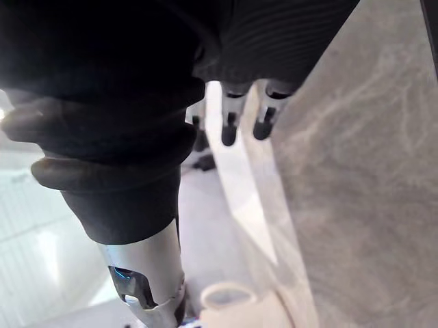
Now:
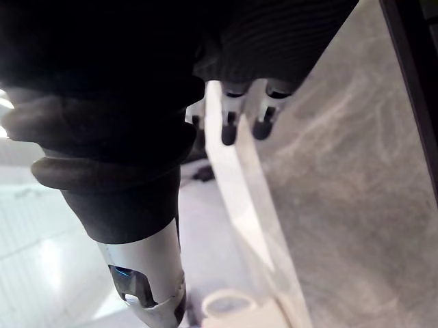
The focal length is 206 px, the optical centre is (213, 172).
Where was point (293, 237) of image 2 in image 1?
[304, 230]
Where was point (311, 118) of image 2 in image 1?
[331, 99]
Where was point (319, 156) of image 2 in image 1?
[338, 143]
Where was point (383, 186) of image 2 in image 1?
[404, 177]
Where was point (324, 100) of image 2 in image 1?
[346, 79]
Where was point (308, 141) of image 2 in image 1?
[326, 126]
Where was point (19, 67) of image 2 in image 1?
on the gripper
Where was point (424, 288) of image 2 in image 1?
out of view
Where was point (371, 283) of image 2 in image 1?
[384, 281]
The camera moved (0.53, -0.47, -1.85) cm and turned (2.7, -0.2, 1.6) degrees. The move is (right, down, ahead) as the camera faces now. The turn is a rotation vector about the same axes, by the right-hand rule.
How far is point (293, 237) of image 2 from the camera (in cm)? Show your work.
Match in image 1: (304, 230)
Lens distortion: small
With the camera's turn undone = (304, 230) rotated by (-2.7, 0.2, -1.6) degrees = (308, 238)
Parallax in x = 308 - 293 = 15 px
Pixels from centre = 308 - 213 = 95 px
Depth = (focal length * move right - pixels from centre * move ahead) / parallax = (206 * 0.53 - 95 * (-1.85)) / 15 = (109.18 - (-175.75)) / 15 = 284.93 / 15 = 19.0 cm
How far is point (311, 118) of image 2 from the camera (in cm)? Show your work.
Match in image 1: (331, 99)
Lens distortion: small
With the camera's turn undone = (331, 99) rotated by (-2.7, 0.2, -1.6) degrees = (328, 106)
Parallax in x = 328 - 311 = 17 px
Pixels from centre = 328 - 213 = 115 px
Depth = (focal length * move right - pixels from centre * move ahead) / parallax = (206 * 0.53 - 115 * (-1.85)) / 17 = (109.18 - (-212.75)) / 17 = 321.93 / 17 = 18.9 cm
